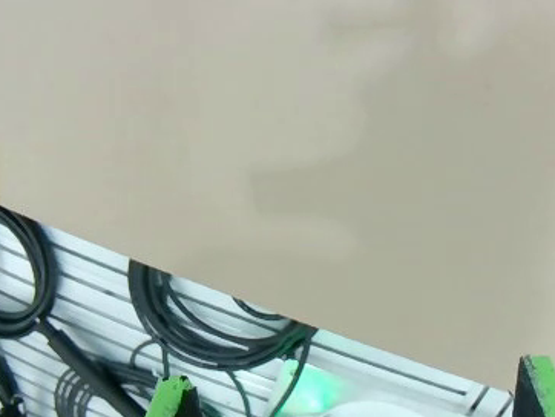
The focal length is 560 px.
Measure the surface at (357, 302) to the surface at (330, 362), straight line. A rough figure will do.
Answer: Around 0.21 m.
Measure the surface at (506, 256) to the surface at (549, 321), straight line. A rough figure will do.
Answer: Around 0.05 m.
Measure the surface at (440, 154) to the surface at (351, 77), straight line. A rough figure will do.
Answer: Around 0.06 m.
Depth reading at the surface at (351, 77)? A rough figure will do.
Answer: Around 0.27 m.
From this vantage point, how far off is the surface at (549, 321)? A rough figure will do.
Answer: Around 0.29 m.
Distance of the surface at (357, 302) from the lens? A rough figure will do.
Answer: Around 0.31 m.
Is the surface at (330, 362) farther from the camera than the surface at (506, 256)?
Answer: Yes.
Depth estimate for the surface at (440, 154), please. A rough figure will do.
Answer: Around 0.27 m.
